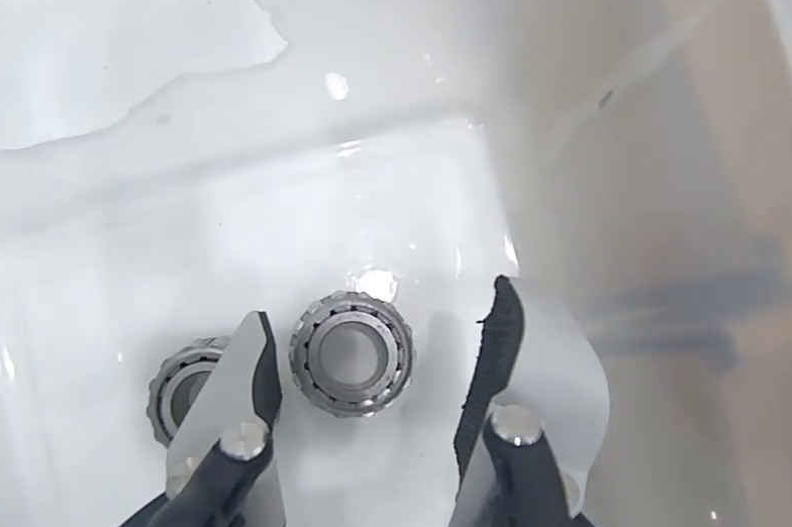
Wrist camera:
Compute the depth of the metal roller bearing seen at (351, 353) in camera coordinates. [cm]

The metal roller bearing seen at (351, 353) sits about 14 centimetres away.

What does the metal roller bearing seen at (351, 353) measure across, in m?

Looks like 0.04 metres.

